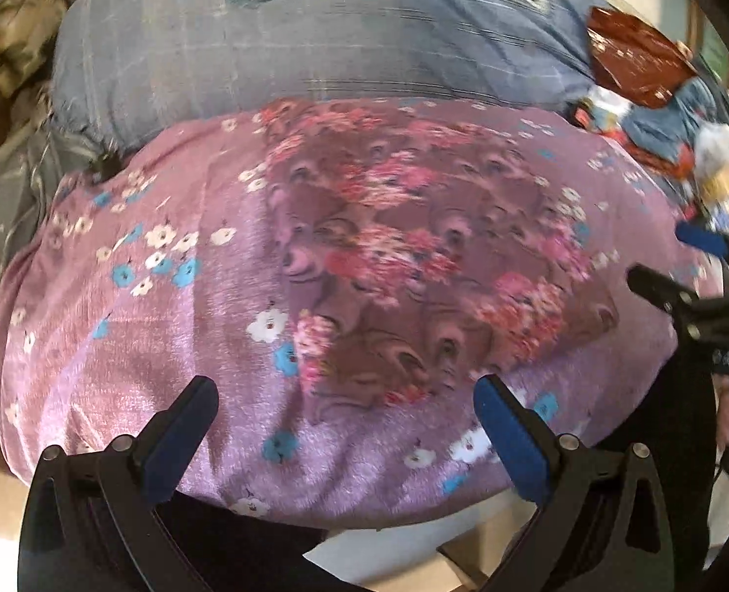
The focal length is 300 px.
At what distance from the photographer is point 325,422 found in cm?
14.9

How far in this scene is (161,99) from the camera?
0.400m

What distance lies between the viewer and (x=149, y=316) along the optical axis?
17.7 centimetres

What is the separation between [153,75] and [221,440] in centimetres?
66.2

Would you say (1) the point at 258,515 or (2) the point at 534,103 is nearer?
(1) the point at 258,515

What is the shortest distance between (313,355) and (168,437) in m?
0.089

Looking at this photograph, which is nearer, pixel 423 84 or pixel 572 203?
pixel 572 203

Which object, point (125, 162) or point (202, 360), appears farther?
point (125, 162)

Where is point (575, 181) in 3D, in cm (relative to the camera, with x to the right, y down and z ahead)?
(26.8, -14.2, 29.2)

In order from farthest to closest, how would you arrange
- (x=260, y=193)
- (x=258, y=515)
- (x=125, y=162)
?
(x=125, y=162)
(x=260, y=193)
(x=258, y=515)

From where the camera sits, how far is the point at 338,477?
148 millimetres

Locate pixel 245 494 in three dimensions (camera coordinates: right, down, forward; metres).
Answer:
(-0.067, 0.116, 0.137)

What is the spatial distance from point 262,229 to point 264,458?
167 mm

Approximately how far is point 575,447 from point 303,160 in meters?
0.239

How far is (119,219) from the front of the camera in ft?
0.807

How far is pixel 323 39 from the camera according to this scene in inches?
15.64

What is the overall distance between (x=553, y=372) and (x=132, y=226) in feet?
1.263

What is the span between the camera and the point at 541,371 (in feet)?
0.542

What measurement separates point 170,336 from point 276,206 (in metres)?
0.115

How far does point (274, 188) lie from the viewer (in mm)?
204

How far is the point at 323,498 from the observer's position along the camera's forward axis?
14.6cm

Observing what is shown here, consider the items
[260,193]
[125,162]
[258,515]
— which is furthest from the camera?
[125,162]

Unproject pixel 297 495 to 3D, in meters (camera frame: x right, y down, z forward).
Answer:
(-0.037, 0.115, 0.143)
